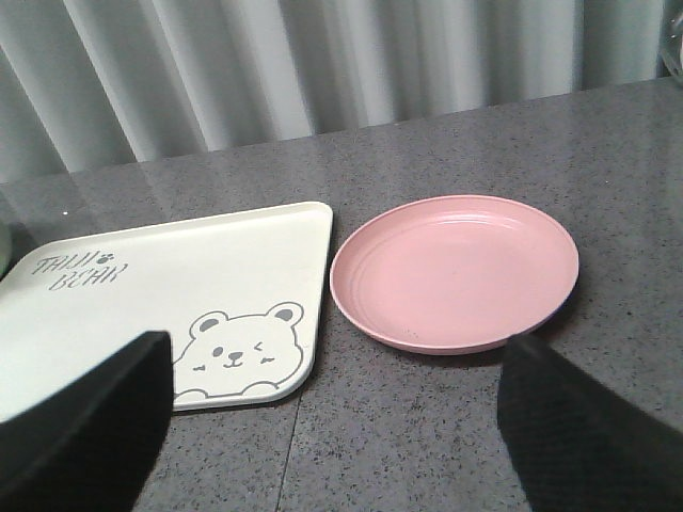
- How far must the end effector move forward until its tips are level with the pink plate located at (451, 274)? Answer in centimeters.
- 30.5 centimeters
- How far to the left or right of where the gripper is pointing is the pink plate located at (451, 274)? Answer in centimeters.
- Right: 9.6 centimeters
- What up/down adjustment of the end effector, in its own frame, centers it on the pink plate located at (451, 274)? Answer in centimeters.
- Down: 11.8 centimeters
